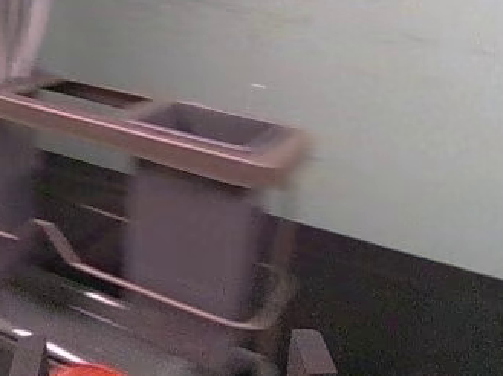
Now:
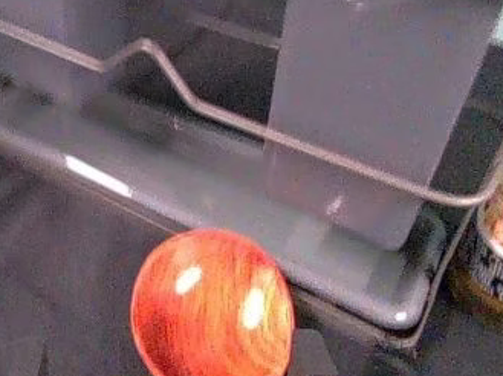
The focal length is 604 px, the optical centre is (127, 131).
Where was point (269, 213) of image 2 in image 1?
[143, 356]
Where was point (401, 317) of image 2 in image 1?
out of view
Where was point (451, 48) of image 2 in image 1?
[226, 224]
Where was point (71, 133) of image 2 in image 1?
out of view
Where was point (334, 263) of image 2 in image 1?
out of view
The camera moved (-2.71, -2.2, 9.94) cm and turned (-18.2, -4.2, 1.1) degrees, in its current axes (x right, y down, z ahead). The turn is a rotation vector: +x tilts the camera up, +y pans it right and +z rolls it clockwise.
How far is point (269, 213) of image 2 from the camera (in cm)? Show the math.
Match in image 1: (143, 356)
Lens distortion: small
With the camera's turn undone = (143, 356) rotated by (18.2, 4.2, -1.1) degrees = (188, 154)
Shift in x = 188 - 269 = -81 px
Pixels from centre = 188 - 127 = 61 px
Depth = (focal length * move right - pixels from centre * move ahead) / shift = (604 * (-2.71) - 61 * 9.94) / (-81) = (-1636.84 - 606.34) / (-81) = -2243.18 / (-81) = 27.7 cm
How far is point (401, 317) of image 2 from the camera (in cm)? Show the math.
Match in image 1: out of view, so can't triangulate
Depth ~ 22.4 cm
